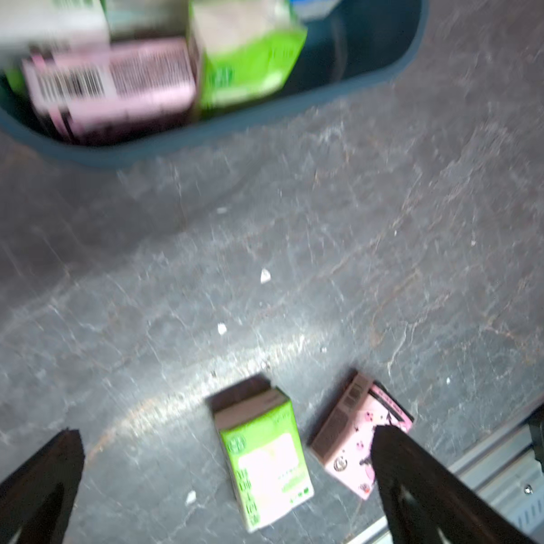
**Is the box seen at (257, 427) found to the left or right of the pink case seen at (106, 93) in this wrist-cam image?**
Right.

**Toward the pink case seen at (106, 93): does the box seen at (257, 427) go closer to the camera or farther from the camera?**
Closer.

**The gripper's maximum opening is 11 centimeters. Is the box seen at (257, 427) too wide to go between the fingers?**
No.

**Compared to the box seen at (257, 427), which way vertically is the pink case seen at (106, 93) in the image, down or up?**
Up.

